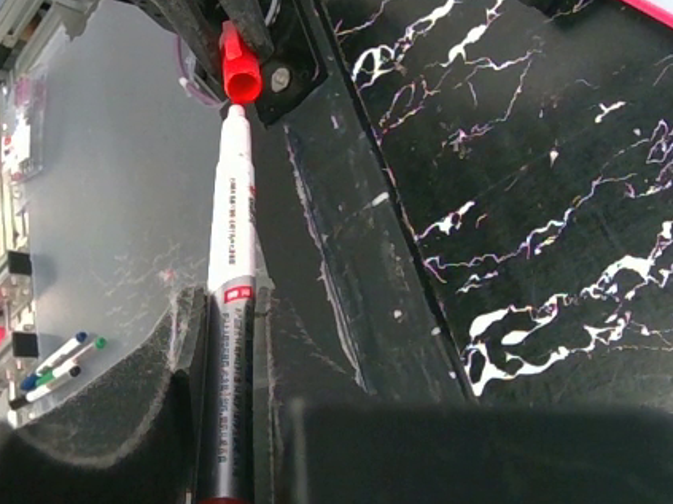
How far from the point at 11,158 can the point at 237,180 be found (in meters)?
0.85

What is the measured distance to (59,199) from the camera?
0.80m

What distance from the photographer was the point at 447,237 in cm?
41.9

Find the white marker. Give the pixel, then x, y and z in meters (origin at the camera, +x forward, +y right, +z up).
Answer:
(231,229), at (0.157, -0.024, 0.005)

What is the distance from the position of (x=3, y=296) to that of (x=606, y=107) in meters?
0.74

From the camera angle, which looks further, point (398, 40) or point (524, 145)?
point (398, 40)

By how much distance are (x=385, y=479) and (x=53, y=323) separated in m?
0.80

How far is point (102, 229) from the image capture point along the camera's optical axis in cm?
71.1

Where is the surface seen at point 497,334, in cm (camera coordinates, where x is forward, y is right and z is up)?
(38.9, 8.6, -4.5)

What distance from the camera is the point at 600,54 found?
370 mm

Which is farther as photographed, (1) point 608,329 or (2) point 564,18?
(2) point 564,18

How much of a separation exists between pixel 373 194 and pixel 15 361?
541mm

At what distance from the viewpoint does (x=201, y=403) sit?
83mm

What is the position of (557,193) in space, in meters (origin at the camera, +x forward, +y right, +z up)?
(0.376, 0.115, 0.032)

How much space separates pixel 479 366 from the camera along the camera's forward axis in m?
0.39

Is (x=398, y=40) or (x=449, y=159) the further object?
(x=398, y=40)

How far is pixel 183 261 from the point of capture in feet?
1.97

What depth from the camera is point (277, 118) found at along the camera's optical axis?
0.54 metres
